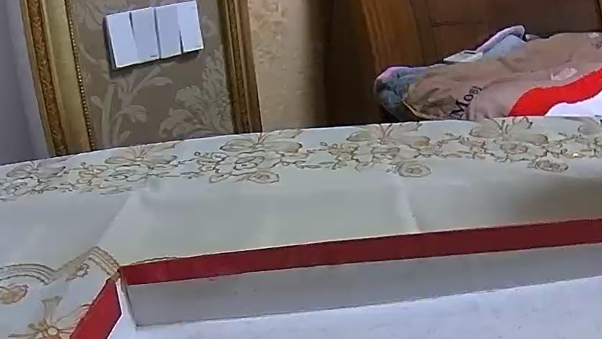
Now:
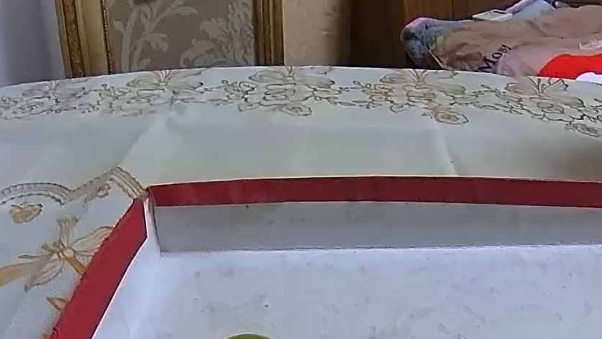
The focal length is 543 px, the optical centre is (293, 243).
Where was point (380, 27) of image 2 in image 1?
[352, 80]
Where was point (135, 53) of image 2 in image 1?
[115, 127]
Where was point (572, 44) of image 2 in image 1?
[543, 76]
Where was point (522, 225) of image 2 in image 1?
[476, 272]
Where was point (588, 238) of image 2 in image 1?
[544, 277]
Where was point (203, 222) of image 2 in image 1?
[172, 296]
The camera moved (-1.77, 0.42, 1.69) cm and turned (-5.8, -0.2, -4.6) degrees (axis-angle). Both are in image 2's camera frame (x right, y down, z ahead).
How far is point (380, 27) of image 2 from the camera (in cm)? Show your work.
Match in image 1: (352, 80)
Lens distortion: too large to triangulate
Depth by eye ≈ 107.9 cm
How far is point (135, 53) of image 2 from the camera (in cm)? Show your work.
Match in image 1: (115, 127)
Lens distortion: too large to triangulate
Depth by eye ≈ 81.8 cm
